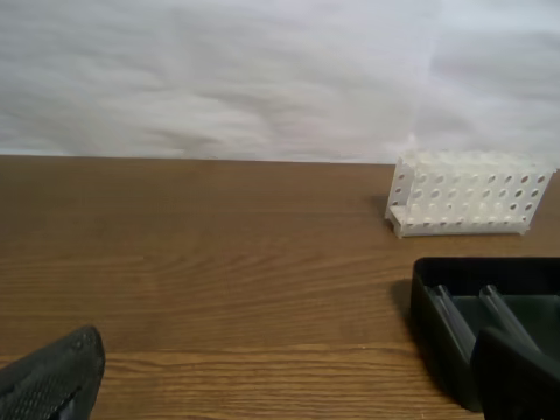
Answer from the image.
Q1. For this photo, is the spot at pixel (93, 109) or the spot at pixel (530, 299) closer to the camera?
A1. the spot at pixel (530, 299)

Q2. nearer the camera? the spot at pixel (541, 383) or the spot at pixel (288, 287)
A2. the spot at pixel (541, 383)

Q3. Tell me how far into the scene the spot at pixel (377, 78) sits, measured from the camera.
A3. 0.584 m

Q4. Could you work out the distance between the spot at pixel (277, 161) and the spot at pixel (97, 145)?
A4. 0.291 m

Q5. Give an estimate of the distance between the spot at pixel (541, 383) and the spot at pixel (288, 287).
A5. 0.310 m

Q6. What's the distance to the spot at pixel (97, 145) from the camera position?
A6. 0.608 m

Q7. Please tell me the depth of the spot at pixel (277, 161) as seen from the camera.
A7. 0.643 m

